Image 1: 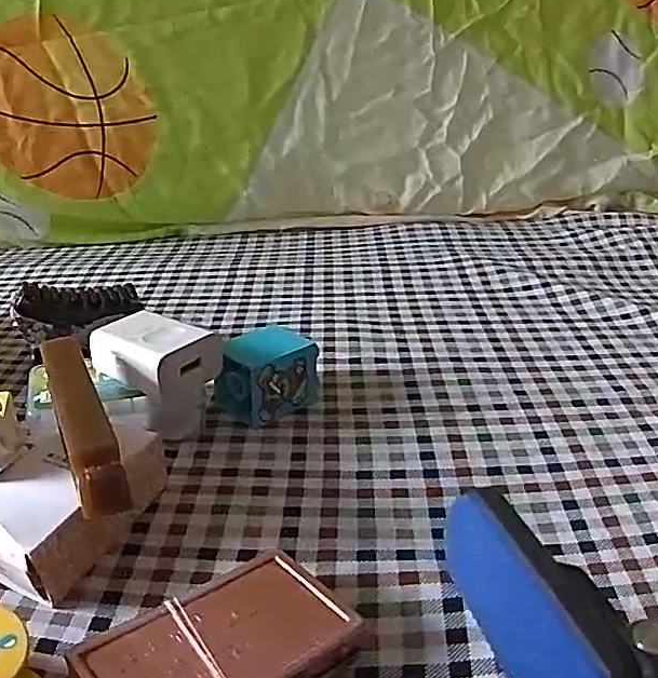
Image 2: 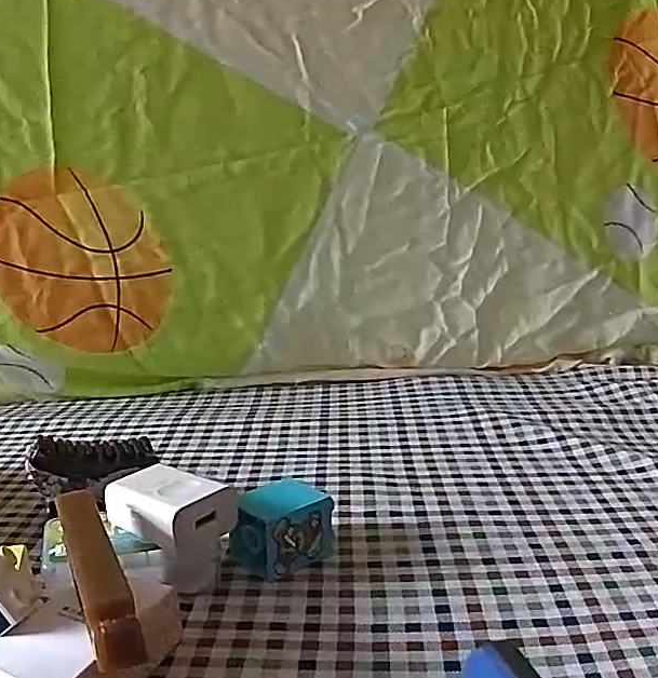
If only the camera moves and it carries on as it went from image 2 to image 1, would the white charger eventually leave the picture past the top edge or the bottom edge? The top edge
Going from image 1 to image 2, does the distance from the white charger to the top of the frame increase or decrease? Increase
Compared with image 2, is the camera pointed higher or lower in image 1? Lower
